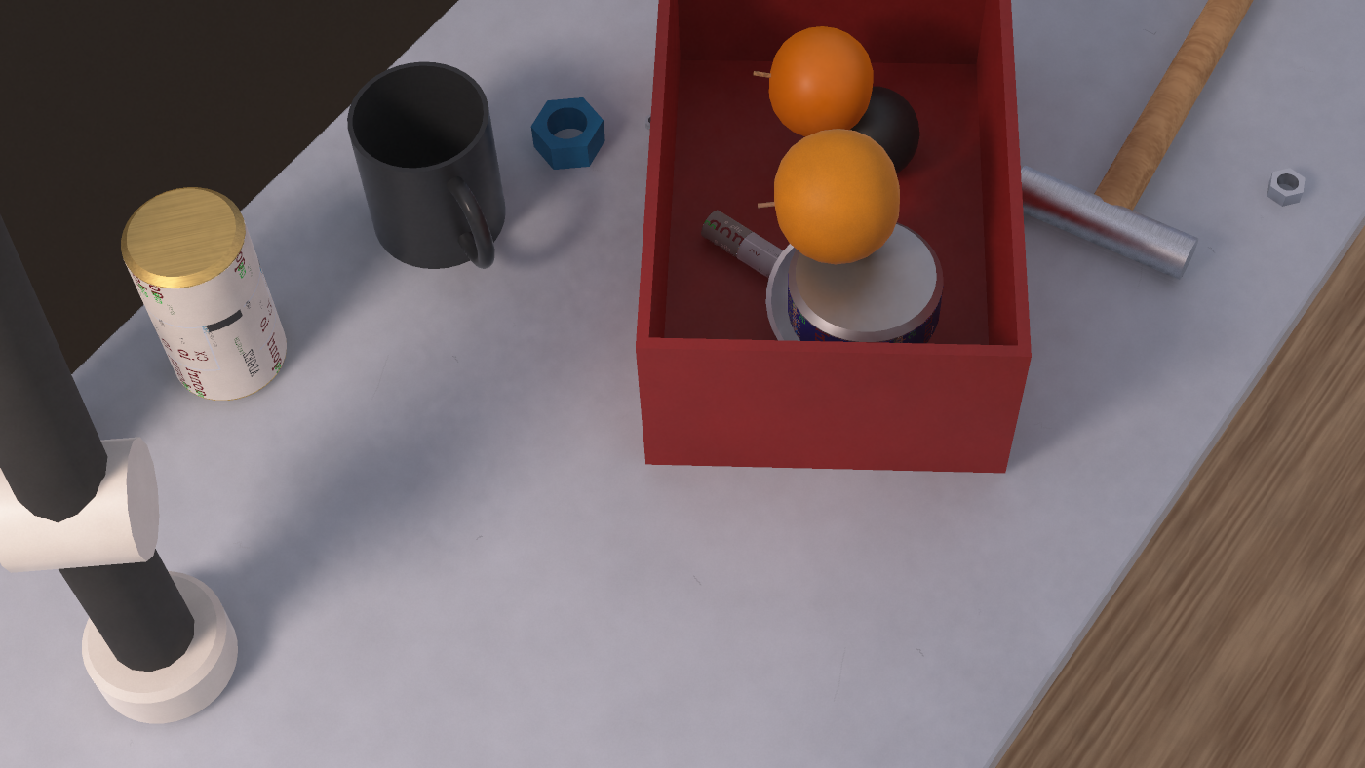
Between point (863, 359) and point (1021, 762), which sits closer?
point (863, 359)

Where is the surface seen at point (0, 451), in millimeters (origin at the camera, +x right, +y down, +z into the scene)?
(-290, 29, 853)

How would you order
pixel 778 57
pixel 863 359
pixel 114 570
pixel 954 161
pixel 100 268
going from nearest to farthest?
pixel 114 570
pixel 863 359
pixel 778 57
pixel 954 161
pixel 100 268

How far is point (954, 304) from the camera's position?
1.169 m

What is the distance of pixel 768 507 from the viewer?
3.624 ft

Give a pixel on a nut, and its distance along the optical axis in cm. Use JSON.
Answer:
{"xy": [1287, 179], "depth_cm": 120.8}

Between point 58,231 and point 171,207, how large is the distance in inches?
21.94

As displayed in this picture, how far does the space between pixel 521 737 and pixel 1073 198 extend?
45.1 cm

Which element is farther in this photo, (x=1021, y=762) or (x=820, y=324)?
(x=1021, y=762)

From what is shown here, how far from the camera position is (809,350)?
1016mm

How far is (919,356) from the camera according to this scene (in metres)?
1.014

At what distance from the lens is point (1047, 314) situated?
45.93 inches

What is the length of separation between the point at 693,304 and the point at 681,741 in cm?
27.0

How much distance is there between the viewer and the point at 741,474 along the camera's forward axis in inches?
43.95

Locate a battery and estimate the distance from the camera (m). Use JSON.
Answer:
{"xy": [740, 243], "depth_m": 1.175}

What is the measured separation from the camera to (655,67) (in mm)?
1117

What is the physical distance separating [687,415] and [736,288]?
0.431 feet

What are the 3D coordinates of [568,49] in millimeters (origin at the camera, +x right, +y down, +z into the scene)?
(-73, -214, 1284)

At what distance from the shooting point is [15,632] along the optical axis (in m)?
1.077
